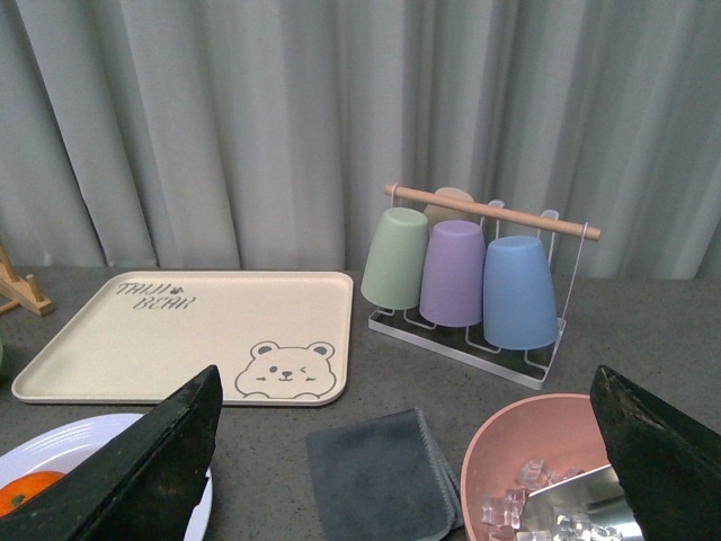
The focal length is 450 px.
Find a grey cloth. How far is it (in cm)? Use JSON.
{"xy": [384, 479], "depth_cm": 39.8}
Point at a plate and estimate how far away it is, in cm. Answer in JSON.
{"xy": [59, 450], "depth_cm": 41.4}
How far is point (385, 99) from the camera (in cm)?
61.2
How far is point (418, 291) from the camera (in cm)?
54.1
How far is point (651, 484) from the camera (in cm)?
8.2
